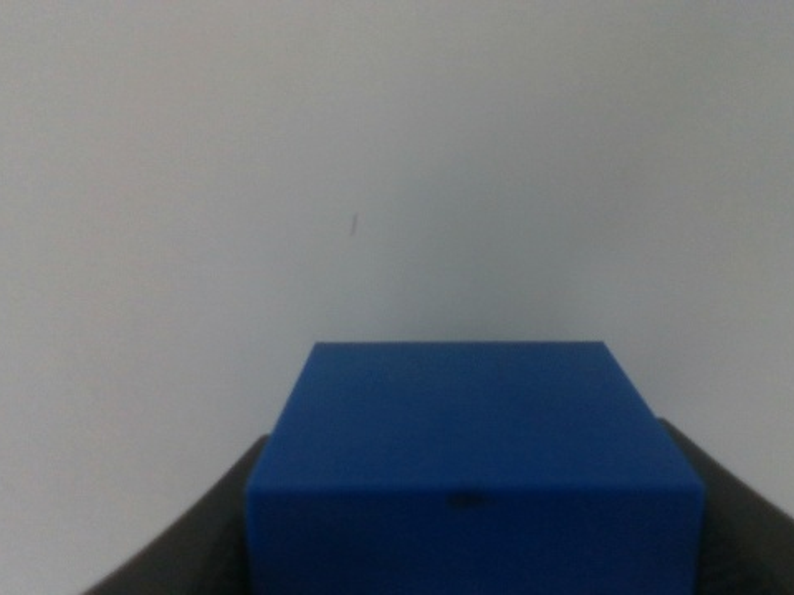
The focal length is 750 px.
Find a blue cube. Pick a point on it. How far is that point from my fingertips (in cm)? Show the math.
Where the fingertips would meet: at (476, 481), depth ≈ 11.9 cm
Blue cube: at (472, 470), depth ≈ 9.8 cm
Ahead = object depth - fingertip depth = 9.8 - 11.9 = -2.1 cm
Right of the fingertips ≈ -0.1 cm
Down from the fingertips ≈ -0.7 cm
Total distance = √(ahead² + right² + down²) = √((-2.1)² + (-0.1)² + (-0.7)²) = 2.2 cm
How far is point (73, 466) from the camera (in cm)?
15.9
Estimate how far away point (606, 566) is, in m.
0.10
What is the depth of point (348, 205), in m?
0.15
